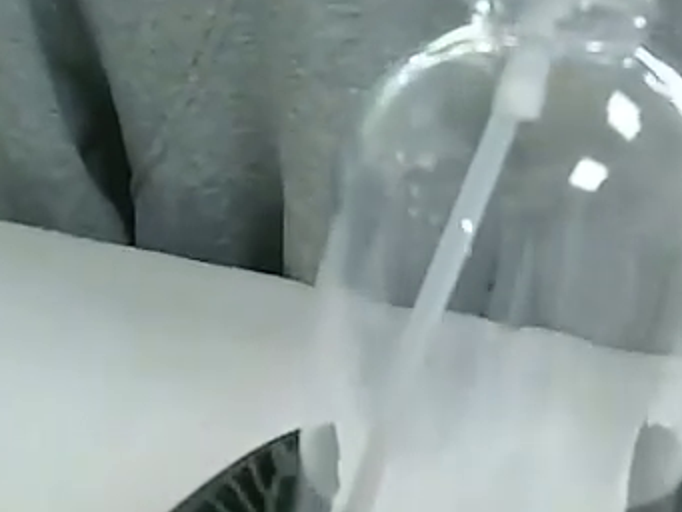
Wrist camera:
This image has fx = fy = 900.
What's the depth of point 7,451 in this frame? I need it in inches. Approx. 12 inches
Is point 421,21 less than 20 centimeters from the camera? No
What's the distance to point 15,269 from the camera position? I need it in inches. Approx. 16 inches
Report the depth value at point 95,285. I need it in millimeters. Approx. 394 millimeters
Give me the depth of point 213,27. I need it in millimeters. Approx. 356 millimeters
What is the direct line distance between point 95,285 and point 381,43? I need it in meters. Approx. 0.17 meters
